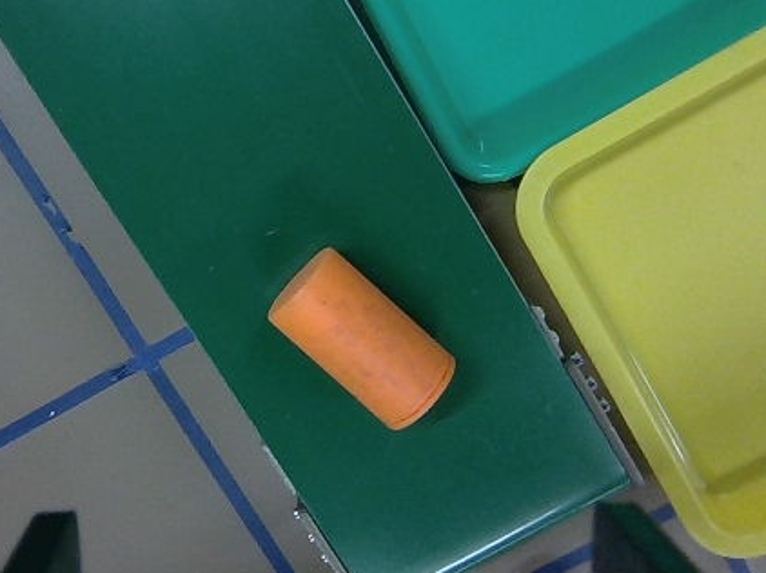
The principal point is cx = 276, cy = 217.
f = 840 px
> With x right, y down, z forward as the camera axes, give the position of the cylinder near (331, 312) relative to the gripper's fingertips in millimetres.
(16, -15, 236)
